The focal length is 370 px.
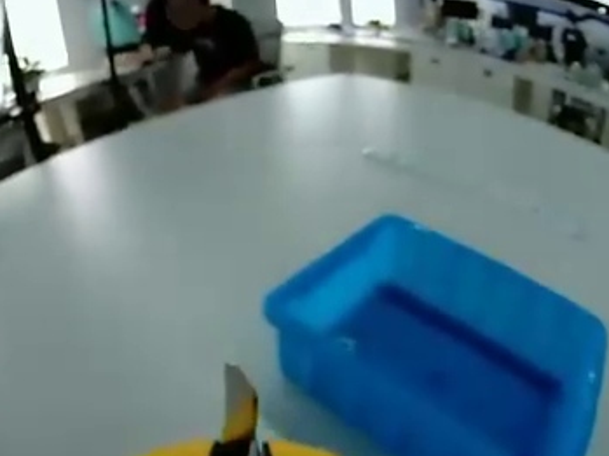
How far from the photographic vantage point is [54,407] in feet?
0.53

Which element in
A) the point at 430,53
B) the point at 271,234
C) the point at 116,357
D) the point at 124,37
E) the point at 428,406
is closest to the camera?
the point at 428,406

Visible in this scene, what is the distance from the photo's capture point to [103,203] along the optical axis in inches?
14.91

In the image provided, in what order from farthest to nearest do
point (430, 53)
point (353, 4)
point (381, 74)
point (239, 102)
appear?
point (353, 4)
point (381, 74)
point (430, 53)
point (239, 102)

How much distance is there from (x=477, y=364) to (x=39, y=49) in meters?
4.25

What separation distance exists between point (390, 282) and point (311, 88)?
2.393ft

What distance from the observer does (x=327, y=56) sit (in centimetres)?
274.5

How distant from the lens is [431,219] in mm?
349

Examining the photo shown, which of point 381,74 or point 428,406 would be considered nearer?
point 428,406

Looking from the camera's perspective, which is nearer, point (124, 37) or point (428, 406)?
point (428, 406)

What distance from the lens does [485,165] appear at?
47.9 cm

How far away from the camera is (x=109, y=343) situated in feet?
0.69

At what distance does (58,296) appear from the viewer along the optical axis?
24.5 centimetres

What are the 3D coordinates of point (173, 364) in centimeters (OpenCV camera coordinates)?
(-7.8, 8.3, 20.1)

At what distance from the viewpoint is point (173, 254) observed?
296 millimetres

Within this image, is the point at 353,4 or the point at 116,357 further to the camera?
the point at 353,4

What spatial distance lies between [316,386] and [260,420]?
35mm

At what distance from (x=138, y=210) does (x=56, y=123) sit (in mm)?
2600

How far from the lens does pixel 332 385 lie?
0.546ft

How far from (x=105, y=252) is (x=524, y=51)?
527.0 centimetres

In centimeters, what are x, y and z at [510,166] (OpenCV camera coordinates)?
(31.1, -9.4, 48.3)

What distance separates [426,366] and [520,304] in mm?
71

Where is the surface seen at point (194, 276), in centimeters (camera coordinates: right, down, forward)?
(-8.4, 3.8, 27.1)
